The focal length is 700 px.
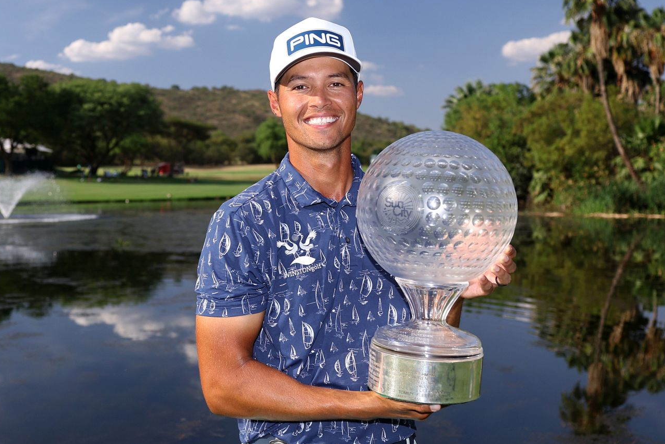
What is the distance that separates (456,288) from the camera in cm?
224

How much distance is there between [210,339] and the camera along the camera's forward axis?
2127 millimetres

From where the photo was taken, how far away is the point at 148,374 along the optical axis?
7.40 metres

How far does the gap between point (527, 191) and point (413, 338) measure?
4185 centimetres

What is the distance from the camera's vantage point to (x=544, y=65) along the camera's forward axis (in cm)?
6088

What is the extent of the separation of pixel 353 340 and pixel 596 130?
37244 millimetres

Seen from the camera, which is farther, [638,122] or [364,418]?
[638,122]

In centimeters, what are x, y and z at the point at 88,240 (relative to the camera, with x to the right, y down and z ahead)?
(-672, 50, 1937)

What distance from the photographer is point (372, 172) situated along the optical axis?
224 cm

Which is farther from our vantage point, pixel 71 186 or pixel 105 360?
pixel 71 186

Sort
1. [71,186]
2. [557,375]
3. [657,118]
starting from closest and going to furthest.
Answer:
[557,375] → [657,118] → [71,186]

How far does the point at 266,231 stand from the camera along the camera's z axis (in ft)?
7.32

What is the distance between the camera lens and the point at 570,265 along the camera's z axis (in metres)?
15.7

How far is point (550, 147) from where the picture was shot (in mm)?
37803

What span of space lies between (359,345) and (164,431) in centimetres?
402

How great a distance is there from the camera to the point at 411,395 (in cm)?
189

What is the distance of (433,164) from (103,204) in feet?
117

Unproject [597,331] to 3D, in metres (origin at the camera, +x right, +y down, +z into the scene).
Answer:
(3.61, 1.48, 9.58)

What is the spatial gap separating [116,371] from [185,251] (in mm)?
10088

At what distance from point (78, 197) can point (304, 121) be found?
40.1 metres

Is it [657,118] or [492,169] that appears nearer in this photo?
[492,169]

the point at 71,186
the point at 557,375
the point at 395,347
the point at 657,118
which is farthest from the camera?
the point at 71,186

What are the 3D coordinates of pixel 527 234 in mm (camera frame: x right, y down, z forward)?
(6489, 432, 23401)
